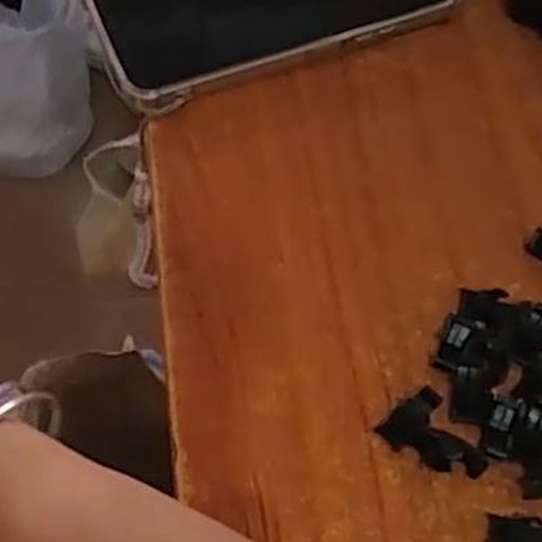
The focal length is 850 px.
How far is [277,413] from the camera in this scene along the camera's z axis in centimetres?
31.6

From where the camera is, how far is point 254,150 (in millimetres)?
364

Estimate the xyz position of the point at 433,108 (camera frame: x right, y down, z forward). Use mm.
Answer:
(70, -70, 386)

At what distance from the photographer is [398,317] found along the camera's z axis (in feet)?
1.110

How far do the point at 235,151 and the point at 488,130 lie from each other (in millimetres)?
111

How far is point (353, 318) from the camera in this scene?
0.337m

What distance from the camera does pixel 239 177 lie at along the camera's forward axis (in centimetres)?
35.6

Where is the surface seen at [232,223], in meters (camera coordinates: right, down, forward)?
(-0.016, -0.019, 0.348)

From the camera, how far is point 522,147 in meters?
0.379

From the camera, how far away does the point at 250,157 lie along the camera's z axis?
1.187 ft

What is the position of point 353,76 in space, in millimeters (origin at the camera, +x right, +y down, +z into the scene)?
(36, -85, 389)

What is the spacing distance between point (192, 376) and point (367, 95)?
150mm

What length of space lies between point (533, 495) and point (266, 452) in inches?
3.79

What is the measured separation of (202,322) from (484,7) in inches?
8.11

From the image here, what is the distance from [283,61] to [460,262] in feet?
0.388

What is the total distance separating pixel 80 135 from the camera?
104.0 centimetres

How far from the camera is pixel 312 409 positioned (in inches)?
12.51

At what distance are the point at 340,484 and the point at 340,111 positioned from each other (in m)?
0.162

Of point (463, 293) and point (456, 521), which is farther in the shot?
point (463, 293)
